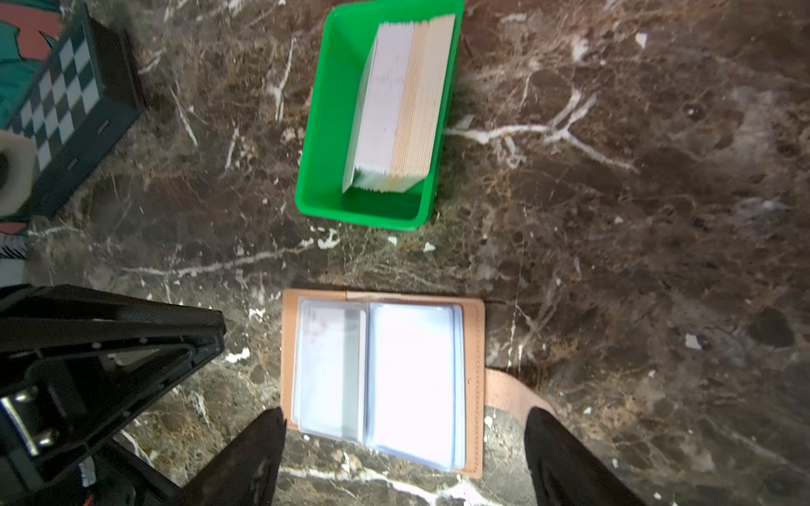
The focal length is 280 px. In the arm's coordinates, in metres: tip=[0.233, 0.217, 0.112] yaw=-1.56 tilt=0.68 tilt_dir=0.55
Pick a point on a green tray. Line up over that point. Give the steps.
Green tray: pixel (347, 32)
Going straight down, the gripper lands at: (456, 363)
Error right in the image ≈ -0.064 m
Error up in the image ≈ 0.211 m
Image right, in the arm's axes = (cos(yaw), sin(yaw)) = (cos(-1.56), sin(-1.56)) = (0.011, -1.000)
Image up, in the arm's axes = (-sin(yaw), cos(yaw)) = (1.000, 0.011)
Move = error right * image right + error up * image up = -0.064 * (0.011, -1.000) + 0.211 * (1.000, 0.011) = (0.210, 0.066) m
New position = tip + move = (0.233, 0.217) + (0.210, 0.066) = (0.443, 0.283) m
Distance to move = sqrt(0.210^2 + 0.066^2) = 0.220 m
Lined up to begin with (within 0.02 m)? 0.220 >= 0.02, so no
